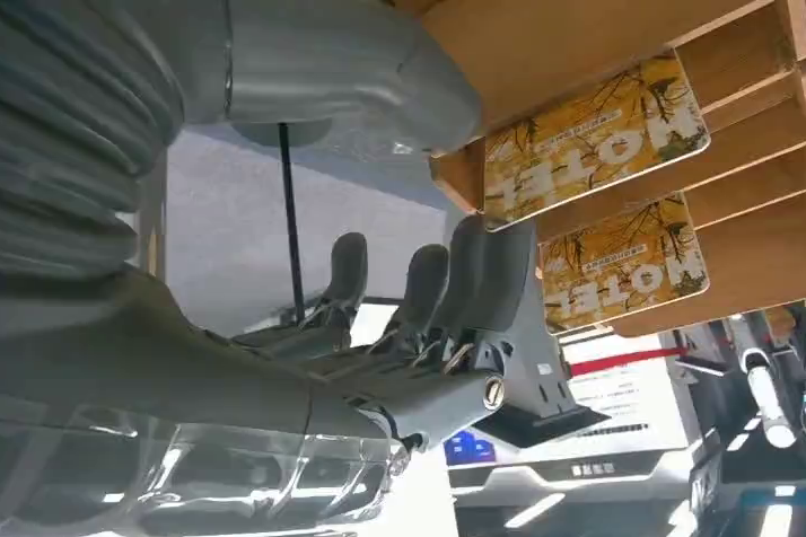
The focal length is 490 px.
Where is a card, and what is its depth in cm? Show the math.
Location: (621, 265)
Edges: (543, 286), (697, 240)
Span in pixels = sqrt((697 - 543)^2 + (286 - 240)^2) = 161 px
Real span: about 5.3 cm
Distance from the camera = focal length * real span / span in pixels = 490 * 5.3 / 161 = 16.1 cm
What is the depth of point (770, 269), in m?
0.209
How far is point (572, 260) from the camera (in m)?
0.179
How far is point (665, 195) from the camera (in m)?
0.168
